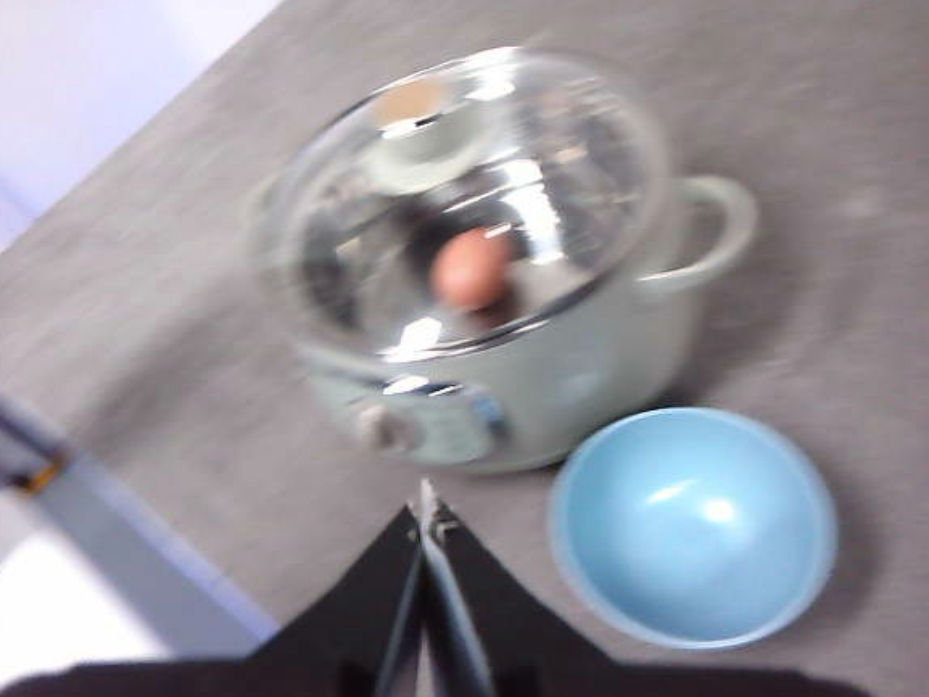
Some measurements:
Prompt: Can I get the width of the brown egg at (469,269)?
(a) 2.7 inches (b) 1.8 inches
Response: b

